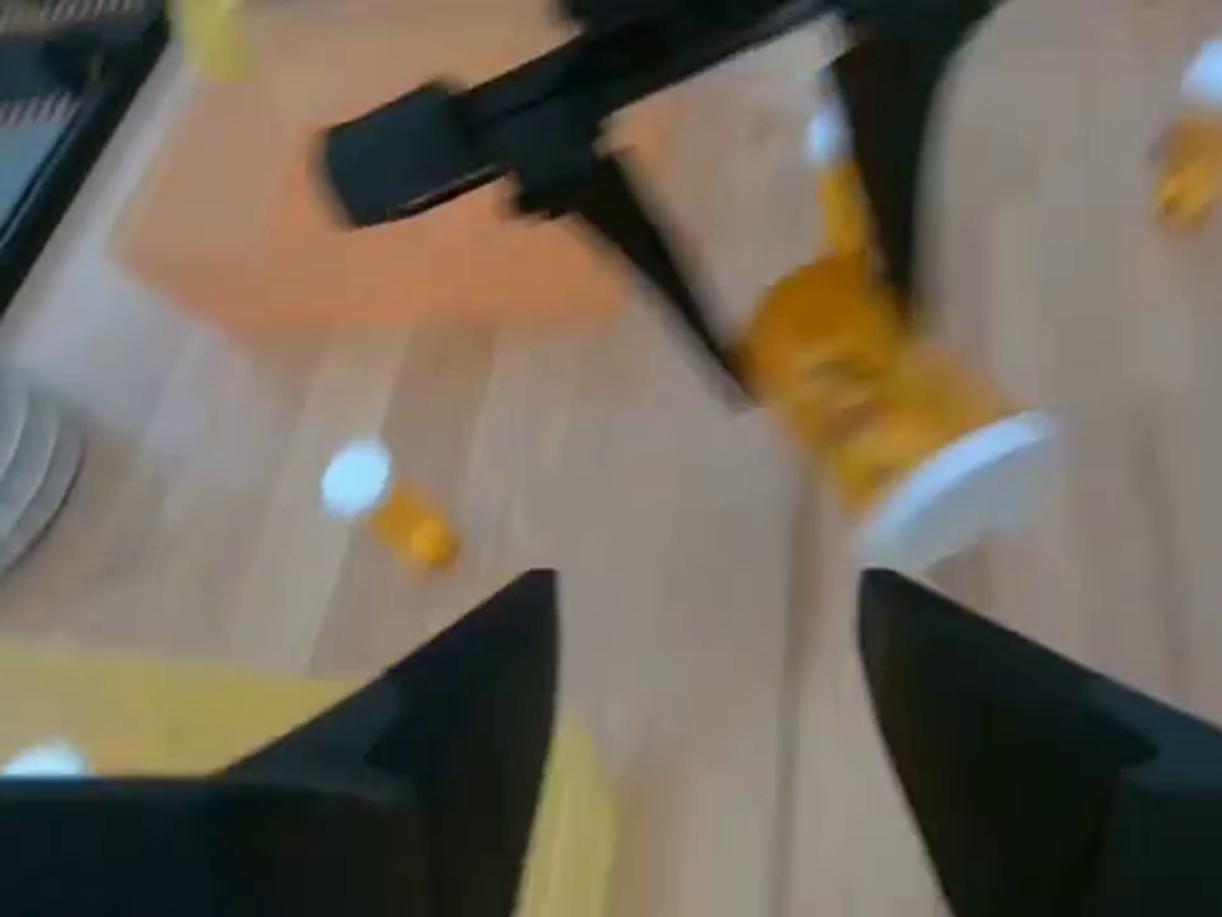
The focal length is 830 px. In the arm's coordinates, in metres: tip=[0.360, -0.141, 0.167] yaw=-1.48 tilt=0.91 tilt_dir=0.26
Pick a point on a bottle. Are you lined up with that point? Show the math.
Bottle: at (362, 492)
Where the gripper would land if lowered vertically: (796, 810)
Offset right in the picture ~ -0.135 m
Offset up in the picture ~ 0.099 m
Picture right, in the arm's axes = (cos(yaw), sin(yaw)) = (cos(-1.48), sin(-1.48)) = (0.091, -0.996)
Picture up, in the arm's axes = (-sin(yaw), cos(yaw)) = (0.996, 0.091)
Move = offset right * picture right + offset up * picture up = -0.135 * (0.091, -0.996) + 0.099 * (0.996, 0.091) = (0.086, 0.143) m
Target = tip + move = (0.360, -0.141) + (0.086, 0.143) = (0.446, 0.002) m
Distance to move = sqrt(0.086**2 + 0.143**2) = 0.167 m
Lined up (within 0.02 m)? 0.167 >= 0.02, so no
